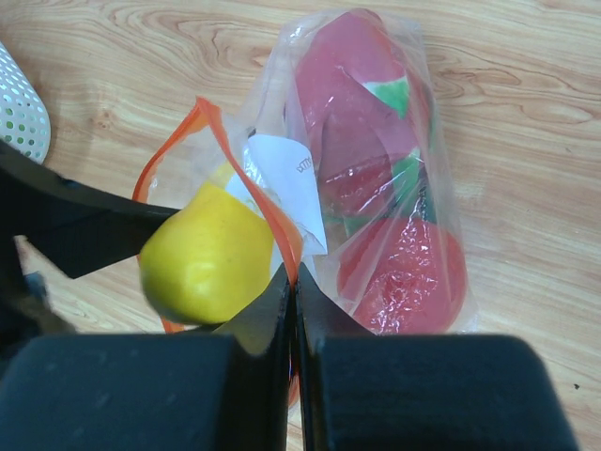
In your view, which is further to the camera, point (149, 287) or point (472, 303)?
point (472, 303)

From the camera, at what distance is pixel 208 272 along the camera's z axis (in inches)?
6.24

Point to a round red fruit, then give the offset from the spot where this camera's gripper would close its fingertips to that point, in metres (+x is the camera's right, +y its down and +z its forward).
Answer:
(413, 272), offset (0.071, 0.009, 0.066)

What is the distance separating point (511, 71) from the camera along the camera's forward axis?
25.6cm

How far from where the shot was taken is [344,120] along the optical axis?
19.2 cm

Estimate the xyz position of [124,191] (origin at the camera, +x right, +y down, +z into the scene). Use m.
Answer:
(-0.165, -0.031, 0.347)

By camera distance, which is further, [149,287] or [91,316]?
[91,316]

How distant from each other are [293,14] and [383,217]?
0.199 metres

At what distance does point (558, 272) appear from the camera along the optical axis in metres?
0.252

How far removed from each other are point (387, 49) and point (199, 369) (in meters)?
0.203

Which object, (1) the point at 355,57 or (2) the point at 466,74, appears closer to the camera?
(1) the point at 355,57

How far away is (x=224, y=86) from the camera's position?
31.6cm

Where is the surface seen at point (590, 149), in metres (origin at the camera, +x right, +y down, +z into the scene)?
(0.200, -0.050, 0.245)

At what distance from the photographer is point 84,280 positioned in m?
0.362

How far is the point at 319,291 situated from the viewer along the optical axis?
10.9cm

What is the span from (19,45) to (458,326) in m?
0.500

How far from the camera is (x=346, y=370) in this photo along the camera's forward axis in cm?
3.2
